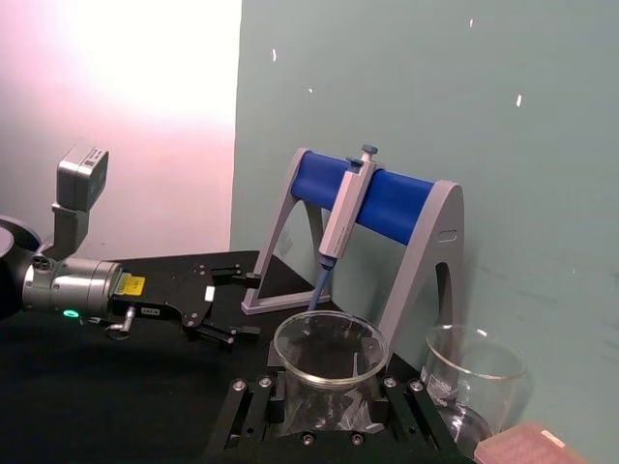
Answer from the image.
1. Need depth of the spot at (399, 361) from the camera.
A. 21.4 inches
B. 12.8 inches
A.
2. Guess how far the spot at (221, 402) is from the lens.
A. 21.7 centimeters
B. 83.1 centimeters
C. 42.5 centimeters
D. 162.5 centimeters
C.
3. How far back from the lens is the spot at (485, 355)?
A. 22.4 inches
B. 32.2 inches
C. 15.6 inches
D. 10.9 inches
C.
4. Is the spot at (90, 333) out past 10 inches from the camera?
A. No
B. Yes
B.
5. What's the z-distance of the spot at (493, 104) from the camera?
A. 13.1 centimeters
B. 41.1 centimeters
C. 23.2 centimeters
B.
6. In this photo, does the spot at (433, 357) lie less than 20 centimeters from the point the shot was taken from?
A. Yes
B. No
B.
